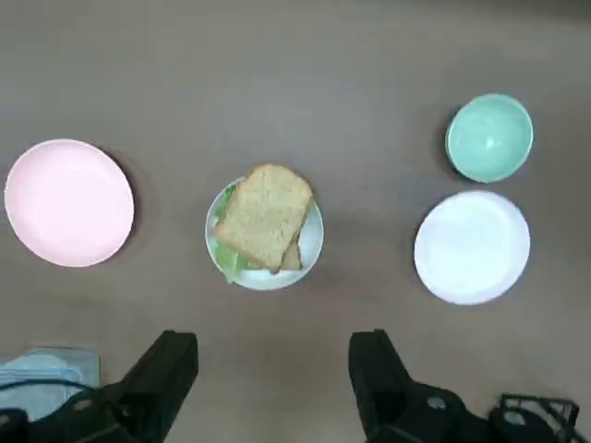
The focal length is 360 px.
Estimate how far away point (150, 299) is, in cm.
60.2
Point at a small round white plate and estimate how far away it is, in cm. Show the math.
Pixel: (473, 239)
Edge pixels: (415, 247), (529, 247)
Span in the image = 529 - 415 = 114 px
True span ≈ 18.1 cm
Distance = focal length · true span / span in the image = 360 · 18.1 / 114 = 57.2 cm
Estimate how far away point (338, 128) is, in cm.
55.3
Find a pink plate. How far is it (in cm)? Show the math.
Pixel: (68, 198)
Edge pixels: (69, 139), (69, 266)
Span in the image = 266 - 139 = 127 px
True span ≈ 19.8 cm
Distance = focal length · true span / span in the image = 360 · 19.8 / 127 = 56.1 cm
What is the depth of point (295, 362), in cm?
61.8
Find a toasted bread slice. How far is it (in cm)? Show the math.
Pixel: (263, 219)
Edge pixels: (243, 255), (288, 169)
Span in the image = √((288 - 243)² + (255 - 169)²) = 97 px
True span ≈ 13.8 cm
Distance = focal length · true span / span in the image = 360 · 13.8 / 97 = 51.2 cm
